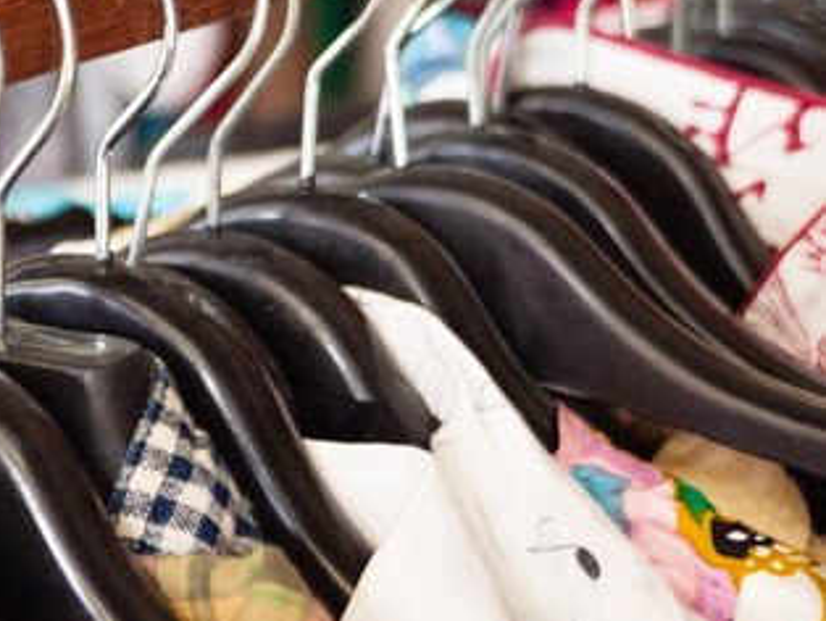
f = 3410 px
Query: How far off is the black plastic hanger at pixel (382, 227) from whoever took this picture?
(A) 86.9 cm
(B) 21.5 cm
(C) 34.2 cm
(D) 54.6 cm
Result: (A) 86.9 cm
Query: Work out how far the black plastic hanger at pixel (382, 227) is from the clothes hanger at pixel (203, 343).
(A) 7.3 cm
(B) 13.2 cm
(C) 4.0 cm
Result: (A) 7.3 cm
